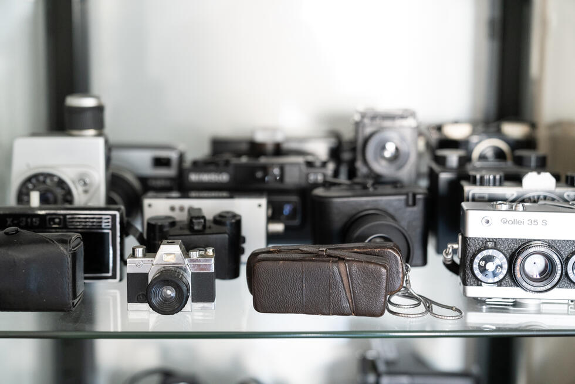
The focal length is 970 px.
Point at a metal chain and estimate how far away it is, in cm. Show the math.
Pixel: (418, 302)
Edges: (393, 293), (462, 317)
Apparent size = √((462 − 393)² + (317 − 293)²) = 73 px
Physical size ≈ 5.1 cm
Depth = focal length × physical size / apparent size = 970 × 5.1 / 73 = 67.8 cm
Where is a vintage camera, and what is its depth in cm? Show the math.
Pixel: (268, 179)
Edges: (185, 169), (308, 194)
Apparent size = √((308 − 185)² + (194 − 169)²) = 126 px
Physical size ≈ 10.4 cm
Depth = focal length × physical size / apparent size = 970 × 10.4 / 126 = 80.1 cm
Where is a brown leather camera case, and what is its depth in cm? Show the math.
Pixel: (325, 279)
Edges: (248, 281), (403, 275)
Apparent size = √((403 − 248)² + (281 − 275)²) = 155 px
Physical size ≈ 10.3 cm
Depth = focal length × physical size / apparent size = 970 × 10.3 / 155 = 64.5 cm
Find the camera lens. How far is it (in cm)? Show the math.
Pixel: (378, 231)
Edges: (349, 222), (411, 241)
Apparent size = √((411 − 349)² + (241 − 222)²) = 65 px
Physical size ≈ 4.7 cm
Depth = focal length × physical size / apparent size = 970 × 4.7 / 65 = 70.1 cm
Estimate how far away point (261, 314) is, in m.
0.67
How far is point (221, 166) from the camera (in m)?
0.81
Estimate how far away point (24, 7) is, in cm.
88.3
